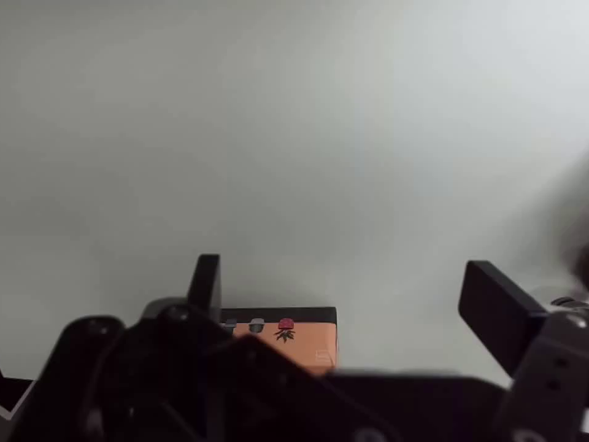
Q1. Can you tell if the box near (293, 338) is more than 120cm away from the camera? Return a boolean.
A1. false

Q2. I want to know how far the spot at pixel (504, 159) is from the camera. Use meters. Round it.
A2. It's about 0.58m away.

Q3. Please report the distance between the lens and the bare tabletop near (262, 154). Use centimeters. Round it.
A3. The bare tabletop near (262, 154) sits about 59cm away.

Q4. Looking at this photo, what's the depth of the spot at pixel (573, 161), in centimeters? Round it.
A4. Around 57cm.

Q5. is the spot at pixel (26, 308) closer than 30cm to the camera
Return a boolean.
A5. false

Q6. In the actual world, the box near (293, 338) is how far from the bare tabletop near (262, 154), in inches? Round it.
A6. Best guess: 11in.

